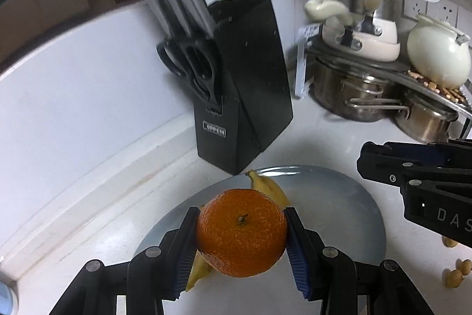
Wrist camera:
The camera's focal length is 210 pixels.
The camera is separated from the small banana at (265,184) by 25 cm.
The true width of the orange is 4 cm.
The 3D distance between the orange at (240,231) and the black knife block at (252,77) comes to 19 cm.
